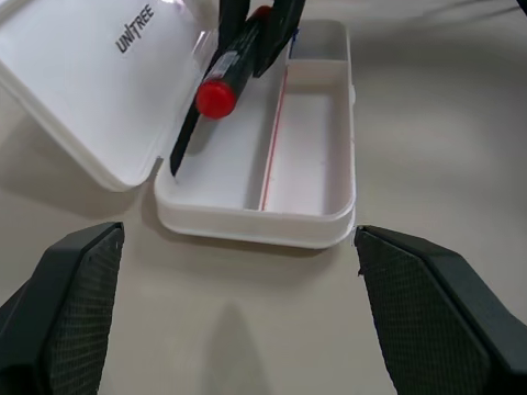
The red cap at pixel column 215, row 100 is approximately nineteen millimetres in width.
